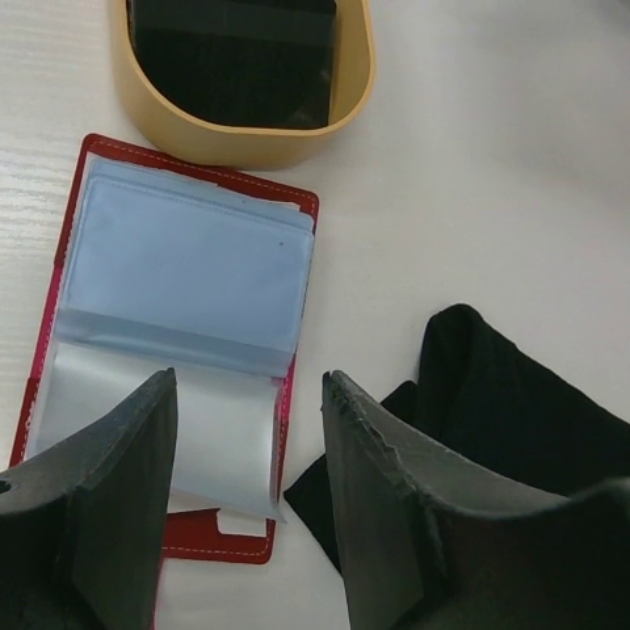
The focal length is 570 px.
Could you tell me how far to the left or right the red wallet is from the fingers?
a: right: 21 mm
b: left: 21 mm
b
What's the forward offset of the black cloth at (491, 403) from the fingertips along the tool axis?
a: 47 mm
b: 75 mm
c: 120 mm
a
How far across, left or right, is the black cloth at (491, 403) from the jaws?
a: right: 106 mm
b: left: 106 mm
a
